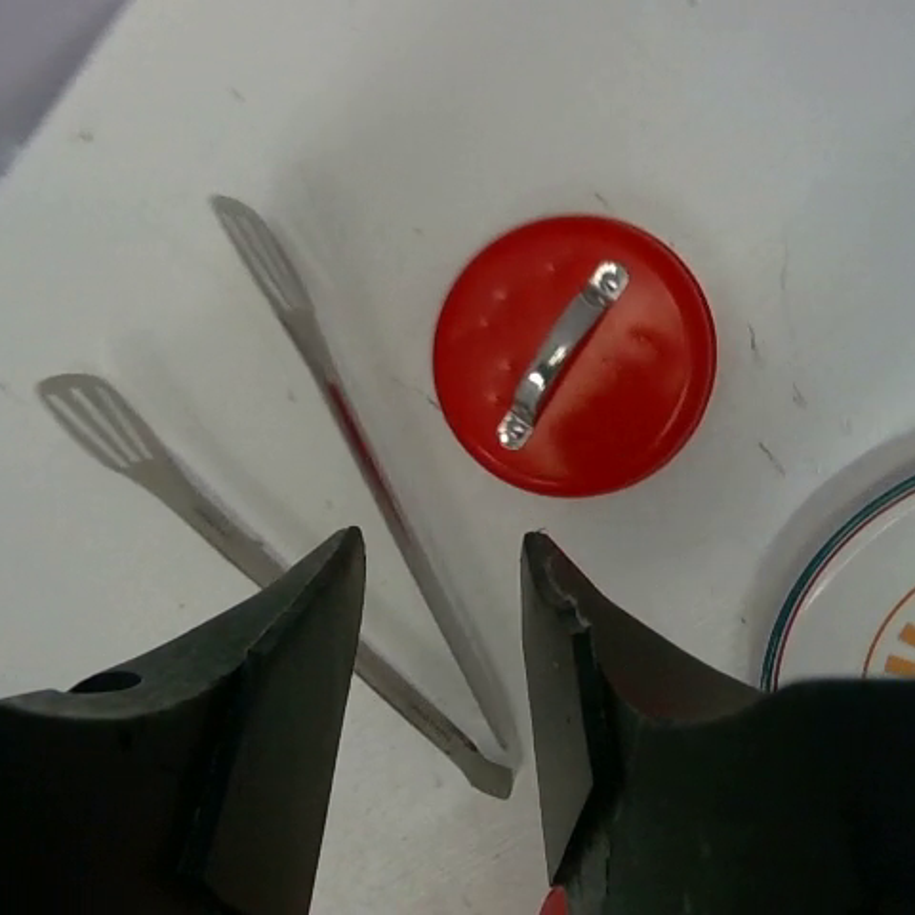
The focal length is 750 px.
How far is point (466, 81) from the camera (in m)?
0.293
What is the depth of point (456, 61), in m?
0.293
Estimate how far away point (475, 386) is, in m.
0.287
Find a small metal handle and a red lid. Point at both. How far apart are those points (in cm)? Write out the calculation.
Small metal handle: pixel (607, 284), depth ≈ 26.6 cm
Red lid: pixel (628, 401), depth ≈ 27.2 cm
Gap in the image plane ≈ 4.2 cm
Depth gap = 27.2 − 26.6 = 0.6 cm
Total distance = √(gap in the image plane² + depth gap²) = √(4.2² + 0.6²) = 4.2 cm
